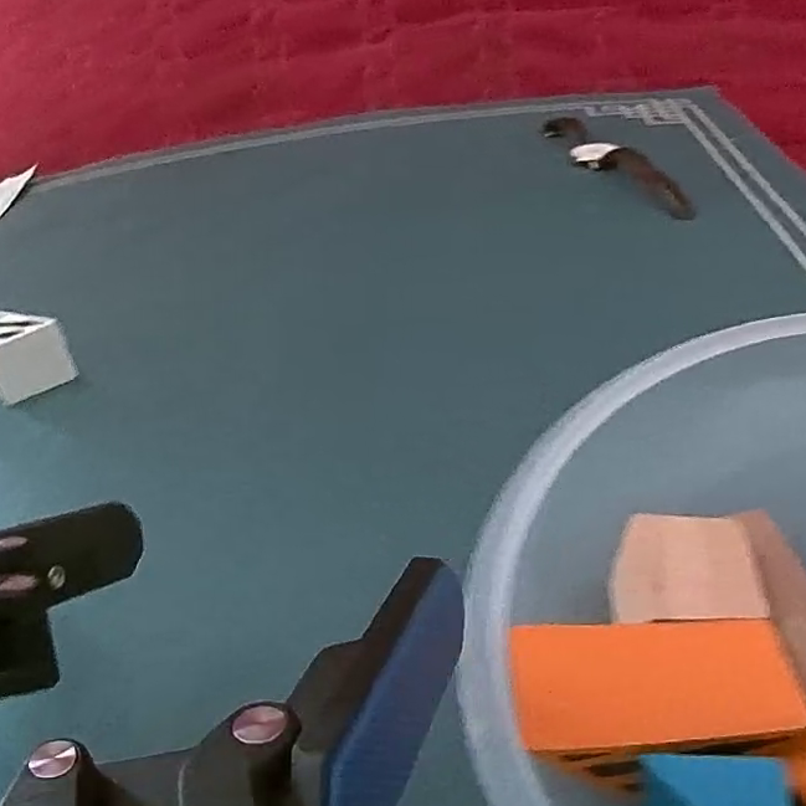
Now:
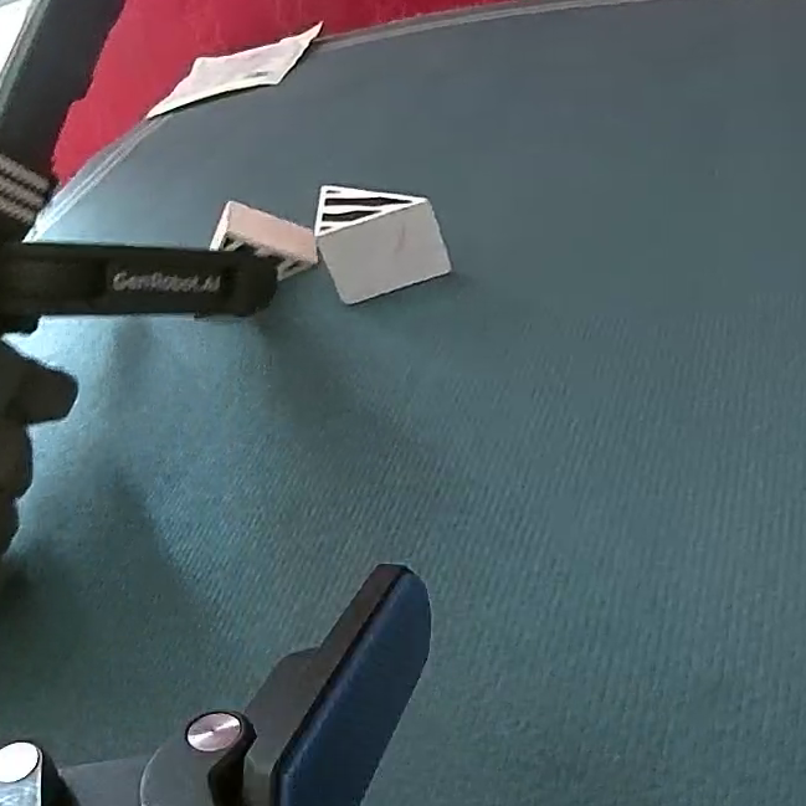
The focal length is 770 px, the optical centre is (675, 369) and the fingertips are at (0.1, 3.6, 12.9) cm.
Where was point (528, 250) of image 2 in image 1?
[133, 357]
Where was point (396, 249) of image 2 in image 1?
[39, 360]
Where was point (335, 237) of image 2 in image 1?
out of view
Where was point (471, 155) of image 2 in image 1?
[119, 282]
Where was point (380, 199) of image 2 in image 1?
[28, 321]
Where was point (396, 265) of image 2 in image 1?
[39, 374]
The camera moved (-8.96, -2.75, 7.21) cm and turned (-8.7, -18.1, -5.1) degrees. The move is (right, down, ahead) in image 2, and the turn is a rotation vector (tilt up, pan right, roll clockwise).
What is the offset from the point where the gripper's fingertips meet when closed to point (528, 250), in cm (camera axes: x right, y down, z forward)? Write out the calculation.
Match in image 1: (133, 357)
Lens distortion: too large to triangulate
Depth: about 26.5 cm
Right of the camera: about -5.2 cm
Down from the camera: about -4.2 cm
Offset = (right, down, depth) - fingertips = (-5.2, -4.2, 26.5) - (0.1, 3.6, 12.9) = (-5.3, -7.8, 13.6) cm
Between the fingers? no
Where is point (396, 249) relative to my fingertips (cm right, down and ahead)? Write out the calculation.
Match in image 1: (39, 360)
Lens distortion: too large to triangulate
Depth: about 24.6 cm
Right of the camera: about -9.4 cm
Down from the camera: about -4.1 cm
Offset = (right, down, depth) - fingertips = (-9.4, -4.1, 24.6) - (0.1, 3.6, 12.9) = (-9.5, -7.7, 11.7) cm
Between the fingers? no
